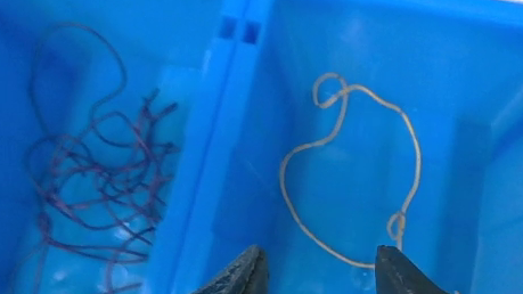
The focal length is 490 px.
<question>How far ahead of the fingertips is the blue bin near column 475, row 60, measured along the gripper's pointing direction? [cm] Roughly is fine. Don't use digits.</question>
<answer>twelve centimetres</answer>
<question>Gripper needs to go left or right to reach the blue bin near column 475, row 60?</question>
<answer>right</answer>
